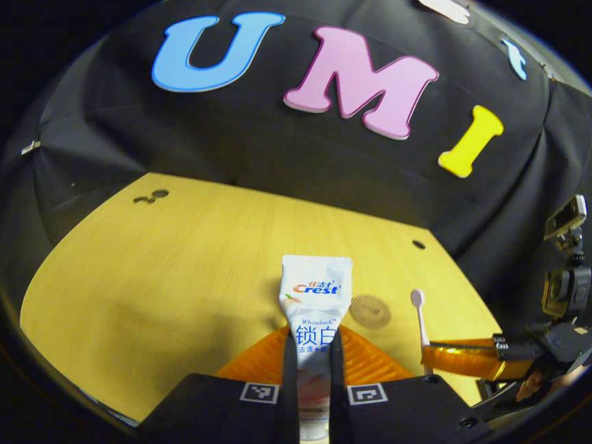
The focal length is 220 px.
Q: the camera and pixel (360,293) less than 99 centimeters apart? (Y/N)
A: Y
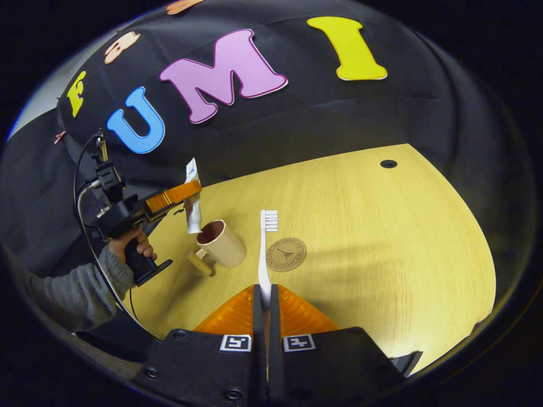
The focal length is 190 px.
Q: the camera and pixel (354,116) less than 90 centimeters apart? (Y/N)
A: Y
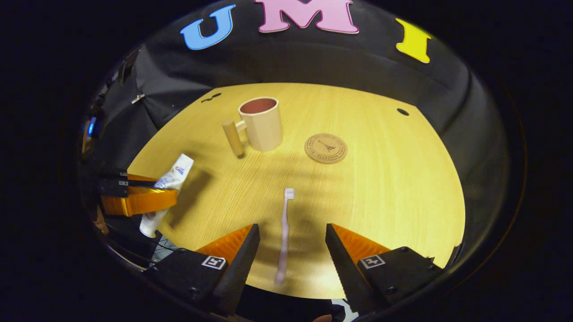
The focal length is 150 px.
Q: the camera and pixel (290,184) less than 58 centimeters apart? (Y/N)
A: Y
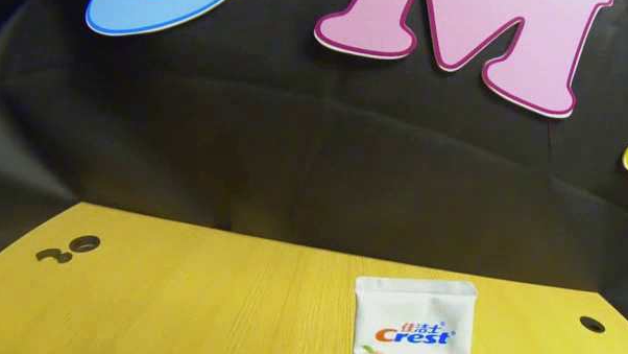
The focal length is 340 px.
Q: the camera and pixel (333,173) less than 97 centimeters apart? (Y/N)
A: Y
